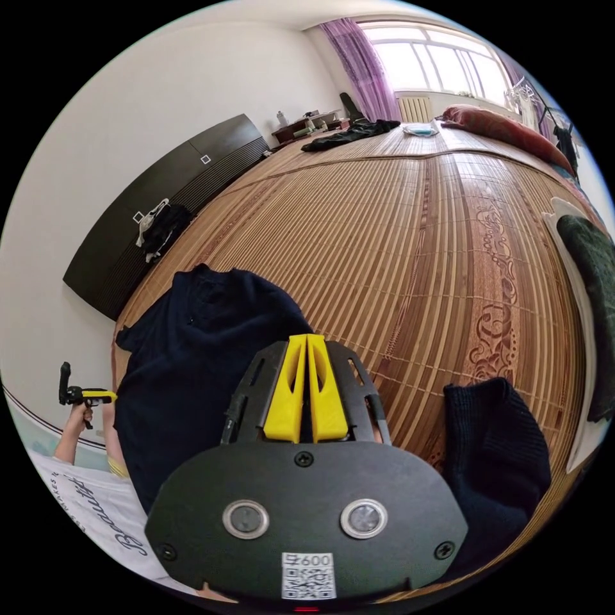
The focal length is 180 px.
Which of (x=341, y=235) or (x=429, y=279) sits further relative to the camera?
(x=341, y=235)

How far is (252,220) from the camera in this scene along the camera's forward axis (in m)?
0.480

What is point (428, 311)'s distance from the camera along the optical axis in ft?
0.526

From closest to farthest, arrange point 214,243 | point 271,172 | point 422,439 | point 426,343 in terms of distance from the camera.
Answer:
point 422,439 → point 426,343 → point 214,243 → point 271,172

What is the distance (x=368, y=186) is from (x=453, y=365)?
0.404 metres

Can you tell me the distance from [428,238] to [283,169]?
0.802 m

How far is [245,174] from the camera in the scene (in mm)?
1166

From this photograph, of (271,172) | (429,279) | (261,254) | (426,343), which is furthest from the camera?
(271,172)

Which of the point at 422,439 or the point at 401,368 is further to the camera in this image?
the point at 401,368

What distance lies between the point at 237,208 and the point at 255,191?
0.121 meters

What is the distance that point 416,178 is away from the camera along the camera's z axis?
0.290m

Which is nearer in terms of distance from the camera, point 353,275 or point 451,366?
point 451,366

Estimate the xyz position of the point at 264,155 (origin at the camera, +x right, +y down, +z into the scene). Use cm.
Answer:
(-49.3, -181.5, 154.4)

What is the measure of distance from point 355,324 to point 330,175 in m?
0.487

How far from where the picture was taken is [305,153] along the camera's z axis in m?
0.774

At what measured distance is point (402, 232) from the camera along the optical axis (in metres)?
0.238

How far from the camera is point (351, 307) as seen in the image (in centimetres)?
21.5

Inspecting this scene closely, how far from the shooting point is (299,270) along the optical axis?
0.287 meters

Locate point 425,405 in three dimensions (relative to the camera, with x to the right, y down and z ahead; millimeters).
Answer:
(98, 75, 119)

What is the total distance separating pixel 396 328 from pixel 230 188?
1.425 m

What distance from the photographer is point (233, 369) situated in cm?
23.5

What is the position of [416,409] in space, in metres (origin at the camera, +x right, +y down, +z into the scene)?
(0.091, 0.079, 0.122)

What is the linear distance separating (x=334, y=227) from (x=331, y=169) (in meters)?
0.342
